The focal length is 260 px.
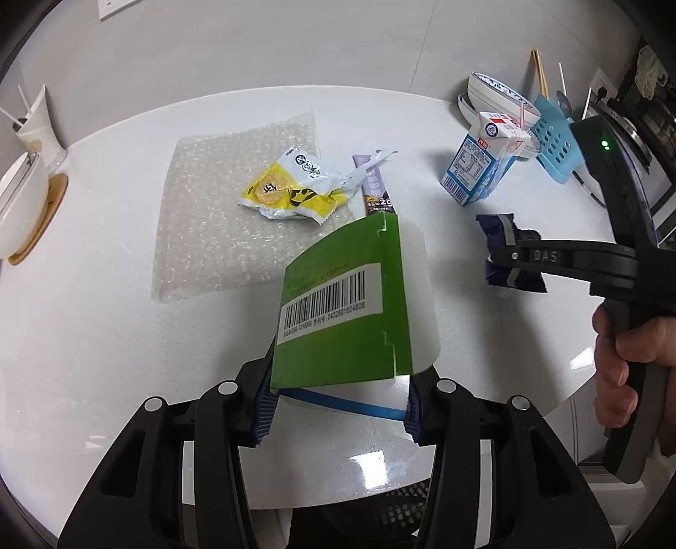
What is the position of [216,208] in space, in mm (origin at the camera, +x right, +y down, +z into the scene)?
(-113, -66, 223)

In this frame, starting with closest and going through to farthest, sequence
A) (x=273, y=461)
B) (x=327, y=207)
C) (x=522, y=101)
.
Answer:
1. (x=273, y=461)
2. (x=327, y=207)
3. (x=522, y=101)

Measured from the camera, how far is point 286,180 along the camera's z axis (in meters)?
0.223

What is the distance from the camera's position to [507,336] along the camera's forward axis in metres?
0.199

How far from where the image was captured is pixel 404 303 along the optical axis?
0.199 ft

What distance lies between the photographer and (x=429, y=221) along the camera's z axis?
0.245m

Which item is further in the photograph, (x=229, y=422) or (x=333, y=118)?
(x=333, y=118)

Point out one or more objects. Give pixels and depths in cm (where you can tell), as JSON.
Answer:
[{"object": "paper cup", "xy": [38, 126]}, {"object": "bubble-wrap sheet", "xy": [211, 219], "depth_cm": 21.7}, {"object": "white table", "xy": [85, 316]}, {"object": "yellow snack wrapper", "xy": [291, 190], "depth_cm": 21.3}, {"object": "wooden coaster", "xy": [54, 202]}, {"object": "purple sachet", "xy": [376, 185], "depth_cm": 24.9}]

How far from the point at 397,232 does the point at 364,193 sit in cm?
18.7

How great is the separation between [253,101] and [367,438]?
1.466 ft

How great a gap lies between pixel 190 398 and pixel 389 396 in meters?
0.152

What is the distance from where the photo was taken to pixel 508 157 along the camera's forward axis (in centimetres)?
20.7

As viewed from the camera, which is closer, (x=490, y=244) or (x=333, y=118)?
(x=490, y=244)

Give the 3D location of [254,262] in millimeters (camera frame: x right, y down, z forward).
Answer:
(-65, -13, 203)

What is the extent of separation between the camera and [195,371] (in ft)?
0.527

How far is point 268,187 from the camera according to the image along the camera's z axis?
0.217 metres

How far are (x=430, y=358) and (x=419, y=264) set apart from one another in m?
0.025

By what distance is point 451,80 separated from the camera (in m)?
0.361
